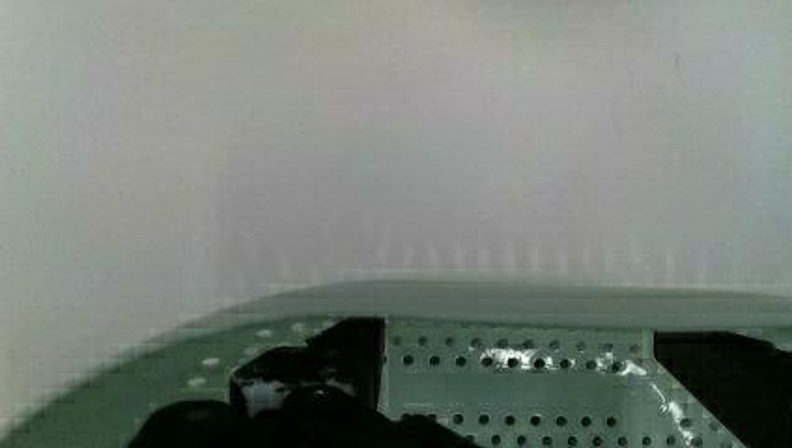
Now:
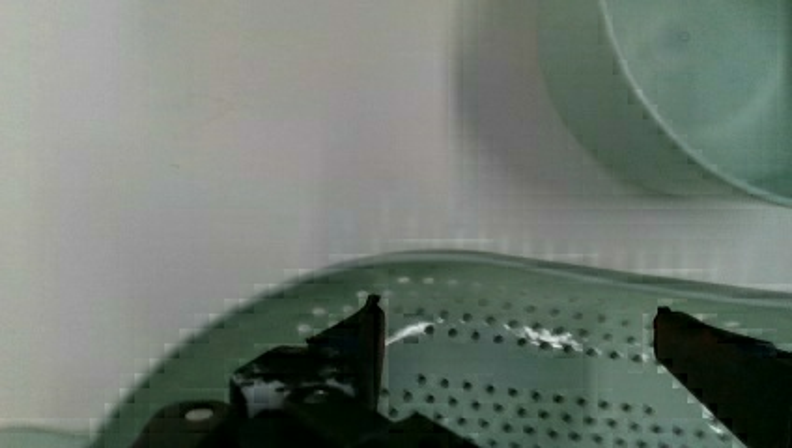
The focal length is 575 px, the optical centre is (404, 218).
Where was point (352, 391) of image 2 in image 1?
on the gripper
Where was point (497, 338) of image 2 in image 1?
moved
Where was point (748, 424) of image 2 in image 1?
on the gripper
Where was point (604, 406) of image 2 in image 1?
out of view
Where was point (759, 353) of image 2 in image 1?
on the gripper
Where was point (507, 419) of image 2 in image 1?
out of view
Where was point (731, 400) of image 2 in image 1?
on the gripper
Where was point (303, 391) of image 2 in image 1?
on the gripper
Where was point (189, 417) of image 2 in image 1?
on the gripper
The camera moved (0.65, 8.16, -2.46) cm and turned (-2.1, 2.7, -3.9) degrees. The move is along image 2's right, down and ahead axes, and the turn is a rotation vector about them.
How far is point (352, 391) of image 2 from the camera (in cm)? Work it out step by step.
In image 1: it moves with the camera, so can't triangulate
Depth ≈ 10.9 cm
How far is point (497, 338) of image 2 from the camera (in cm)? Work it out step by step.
In image 1: it moved, so can't triangulate
Depth ≈ 20.3 cm
